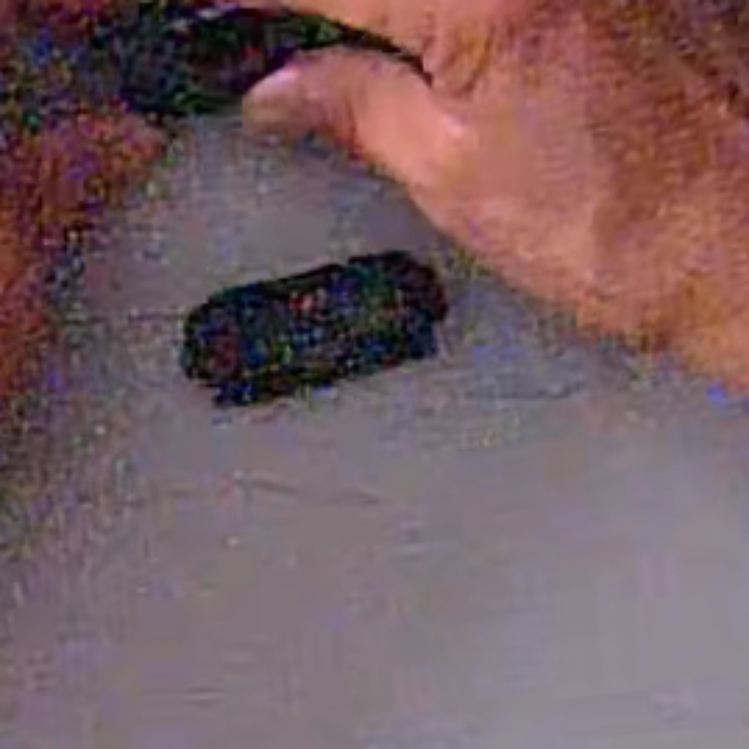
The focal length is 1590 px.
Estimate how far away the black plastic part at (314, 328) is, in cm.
31.2
